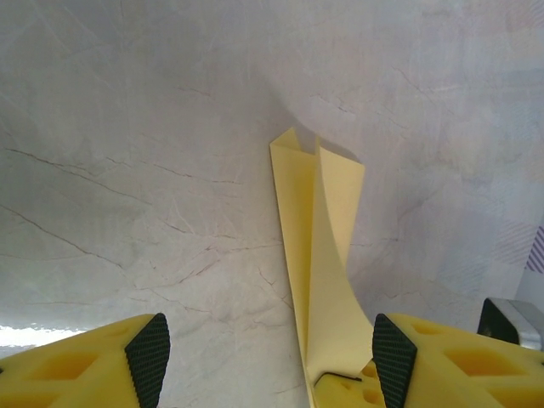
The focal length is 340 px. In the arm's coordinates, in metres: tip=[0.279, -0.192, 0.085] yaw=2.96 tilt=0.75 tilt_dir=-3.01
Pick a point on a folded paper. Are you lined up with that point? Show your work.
Folded paper: pixel (316, 246)
Spot straight below the gripper: (164, 260)
Error right in the picture ≈ 0.086 m
Error up in the picture ≈ -0.013 m (measured in the arm's xy plane; from this camera angle, the point appears above the landing spot)
Picture right, in the arm's axes = (cos(yaw), sin(yaw)) = (cos(2.96), sin(2.96)) = (-0.984, 0.181)
Picture up, in the arm's axes = (-sin(yaw), cos(yaw)) = (-0.181, -0.984)
Move = error right · picture right + error up · picture up = 0.086 · (-0.984, 0.181) + (-0.013) · (-0.181, -0.984) = (-0.082, 0.028) m
Goal = tip + move = (0.279, -0.192) + (-0.082, 0.028) = (0.197, -0.164) m
Distance to move = √((-0.082)² + 0.028²) = 0.087 m
Lined up (within 0.02 m)? 0.087 ≥ 0.02, so no
